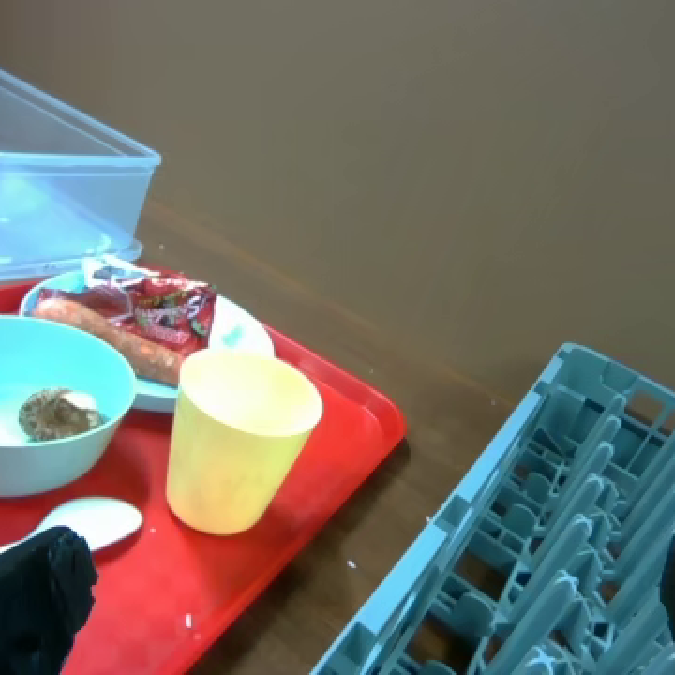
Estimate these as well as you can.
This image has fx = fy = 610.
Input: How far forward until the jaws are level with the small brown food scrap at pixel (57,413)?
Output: About 20.9 centimetres.
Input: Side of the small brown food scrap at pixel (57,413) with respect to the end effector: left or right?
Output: Left.
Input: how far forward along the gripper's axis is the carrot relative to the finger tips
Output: About 29.9 centimetres.
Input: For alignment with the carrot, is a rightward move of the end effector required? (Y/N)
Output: N.
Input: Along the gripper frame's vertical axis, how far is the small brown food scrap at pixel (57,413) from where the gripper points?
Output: Down 10.4 centimetres.
